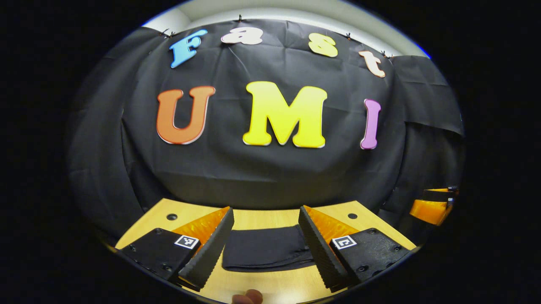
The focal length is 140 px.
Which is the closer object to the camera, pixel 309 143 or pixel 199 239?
pixel 199 239

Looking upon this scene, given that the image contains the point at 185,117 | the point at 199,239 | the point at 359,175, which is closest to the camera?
the point at 199,239

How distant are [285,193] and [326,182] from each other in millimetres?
205

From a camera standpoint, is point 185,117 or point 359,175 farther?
point 359,175

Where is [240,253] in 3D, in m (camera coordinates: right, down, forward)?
(-0.088, 0.337, 0.292)

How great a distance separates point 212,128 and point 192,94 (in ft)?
0.728

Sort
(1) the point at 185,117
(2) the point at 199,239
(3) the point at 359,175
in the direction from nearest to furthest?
1. (2) the point at 199,239
2. (1) the point at 185,117
3. (3) the point at 359,175

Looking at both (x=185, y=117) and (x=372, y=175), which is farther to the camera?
(x=372, y=175)

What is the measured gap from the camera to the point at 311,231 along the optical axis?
0.301 ft

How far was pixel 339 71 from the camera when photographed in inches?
20.18

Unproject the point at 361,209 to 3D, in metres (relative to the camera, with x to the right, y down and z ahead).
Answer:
(0.499, 0.338, 0.557)

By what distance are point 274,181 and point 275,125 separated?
26.7cm

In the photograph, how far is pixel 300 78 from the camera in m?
0.505

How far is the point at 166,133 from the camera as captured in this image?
49.5cm

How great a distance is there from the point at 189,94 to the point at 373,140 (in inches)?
36.96

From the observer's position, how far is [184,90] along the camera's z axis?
18.83 inches

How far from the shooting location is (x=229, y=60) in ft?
1.532

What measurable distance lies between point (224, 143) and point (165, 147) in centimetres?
31.1

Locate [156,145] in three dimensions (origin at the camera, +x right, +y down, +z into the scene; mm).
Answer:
(-557, -49, 494)

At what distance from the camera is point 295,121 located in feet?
1.737

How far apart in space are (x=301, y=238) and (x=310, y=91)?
2.180 ft

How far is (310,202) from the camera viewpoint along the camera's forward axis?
61.8 centimetres

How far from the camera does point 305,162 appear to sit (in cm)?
55.8
